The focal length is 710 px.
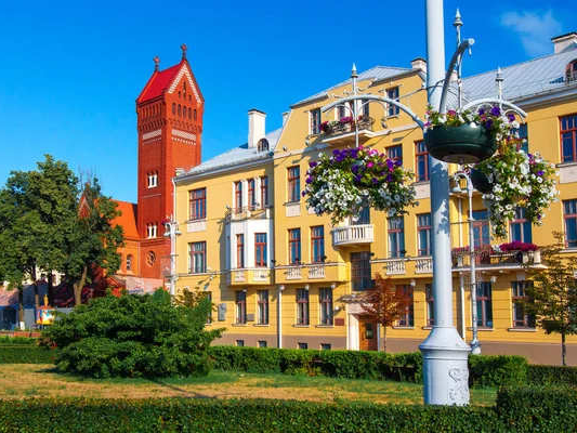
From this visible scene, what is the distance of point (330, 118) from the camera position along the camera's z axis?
36.3m

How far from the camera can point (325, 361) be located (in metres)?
24.8

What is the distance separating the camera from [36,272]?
64.9 metres

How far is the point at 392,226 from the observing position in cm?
3383

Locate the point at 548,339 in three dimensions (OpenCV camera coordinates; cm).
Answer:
(1035, 490, 2845)

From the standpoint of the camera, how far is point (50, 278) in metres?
58.2

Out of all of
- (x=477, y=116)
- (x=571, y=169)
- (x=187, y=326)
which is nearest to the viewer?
(x=477, y=116)

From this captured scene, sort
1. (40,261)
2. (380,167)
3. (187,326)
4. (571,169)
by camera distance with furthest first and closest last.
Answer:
(40,261)
(571,169)
(187,326)
(380,167)

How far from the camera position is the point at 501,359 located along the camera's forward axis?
2081 centimetres

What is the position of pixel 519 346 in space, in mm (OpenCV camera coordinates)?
(9429, 5335, 29187)

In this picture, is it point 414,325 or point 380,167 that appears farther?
point 414,325

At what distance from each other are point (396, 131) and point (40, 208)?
113 ft

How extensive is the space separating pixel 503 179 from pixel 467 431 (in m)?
3.22

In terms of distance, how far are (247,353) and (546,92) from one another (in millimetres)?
15873

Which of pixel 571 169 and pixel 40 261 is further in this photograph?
pixel 40 261

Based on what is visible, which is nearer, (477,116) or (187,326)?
(477,116)

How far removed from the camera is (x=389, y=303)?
30863mm

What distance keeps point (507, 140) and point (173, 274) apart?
37208 mm

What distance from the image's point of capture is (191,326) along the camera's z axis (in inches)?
928

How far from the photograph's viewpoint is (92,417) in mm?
9720

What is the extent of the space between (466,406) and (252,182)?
33196 mm

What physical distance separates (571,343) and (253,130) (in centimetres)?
2496

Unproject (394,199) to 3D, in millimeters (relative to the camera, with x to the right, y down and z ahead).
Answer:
(1525, -241, 10234)
